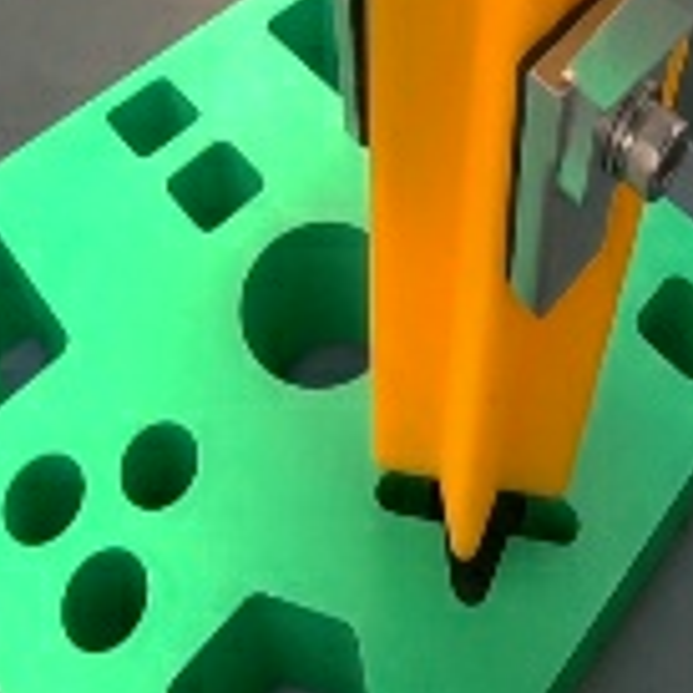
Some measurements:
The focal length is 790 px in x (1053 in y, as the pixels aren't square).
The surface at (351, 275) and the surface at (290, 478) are 7.7 centimetres apart.
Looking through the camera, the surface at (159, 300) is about 26.0 centimetres away.
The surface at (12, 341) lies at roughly 31.6 centimetres from the camera.
